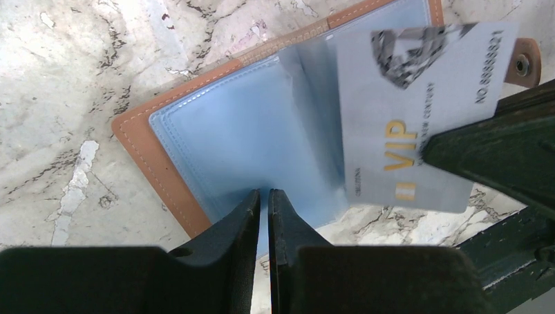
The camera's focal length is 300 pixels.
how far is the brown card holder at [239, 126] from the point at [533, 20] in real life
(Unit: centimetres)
18.4 cm
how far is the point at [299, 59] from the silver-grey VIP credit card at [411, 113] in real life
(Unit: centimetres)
5.3 cm
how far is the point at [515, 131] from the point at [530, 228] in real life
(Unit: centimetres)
22.0 cm
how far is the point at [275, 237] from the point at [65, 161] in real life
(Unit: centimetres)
9.8 cm
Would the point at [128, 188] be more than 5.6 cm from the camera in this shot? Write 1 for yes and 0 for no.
1
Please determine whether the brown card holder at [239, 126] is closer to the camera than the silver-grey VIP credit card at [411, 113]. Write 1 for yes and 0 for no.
0
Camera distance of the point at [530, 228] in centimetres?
Somewhere near 25.4 cm.
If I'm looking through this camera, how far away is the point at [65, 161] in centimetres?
Depth: 12.4 cm.
